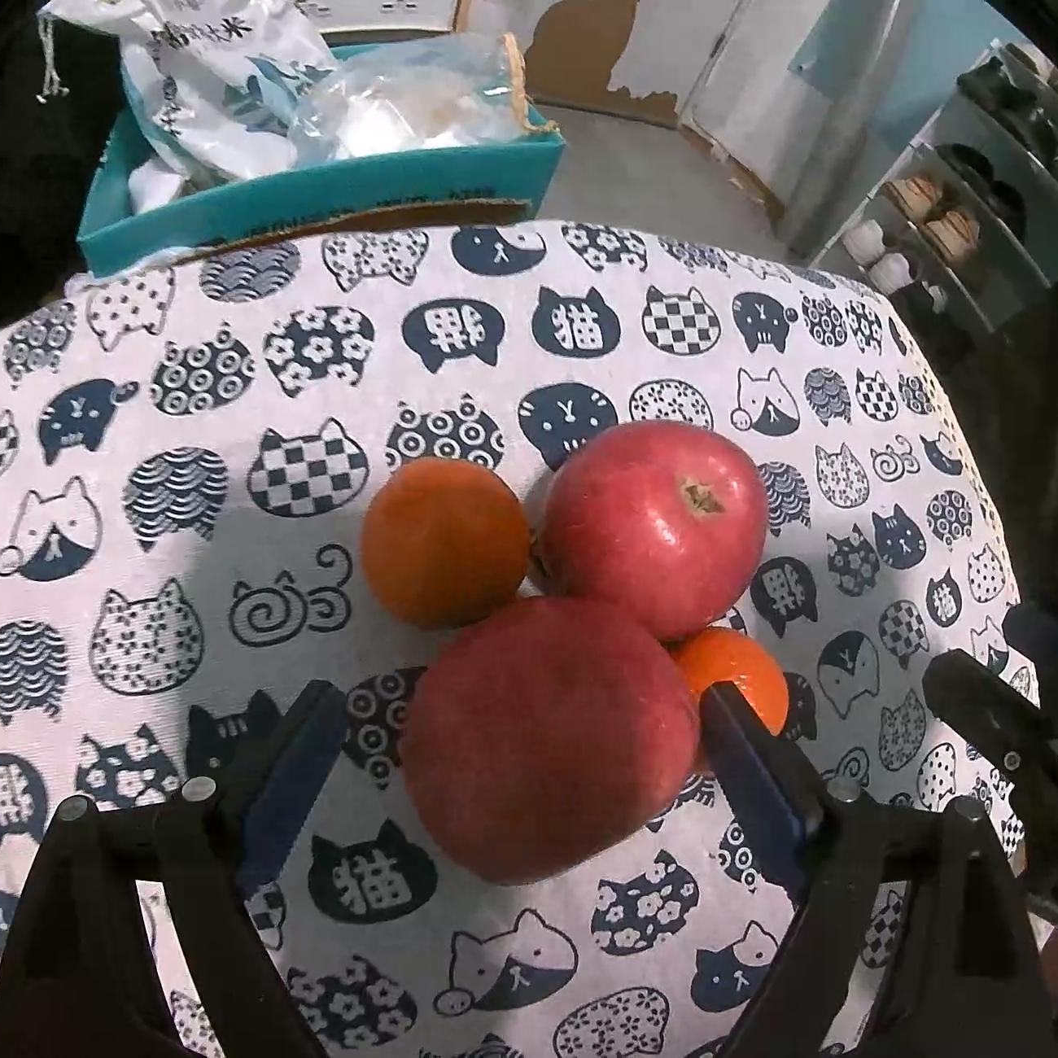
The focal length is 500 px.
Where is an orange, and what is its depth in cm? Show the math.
Location: (443, 534)
Opposite edges: (360, 543), (529, 543)
Size in the image = 529 − 360 = 169 px
Physical size ≈ 4.4 cm
Depth = focal length × physical size / size in the image = 500 × 4.4 / 169 = 13.0 cm
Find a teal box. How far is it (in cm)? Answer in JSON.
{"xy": [299, 200], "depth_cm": 23.7}
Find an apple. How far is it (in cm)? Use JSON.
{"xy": [655, 516], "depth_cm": 12.2}
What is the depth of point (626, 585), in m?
0.124
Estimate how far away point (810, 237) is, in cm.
94.5
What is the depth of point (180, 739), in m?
0.118
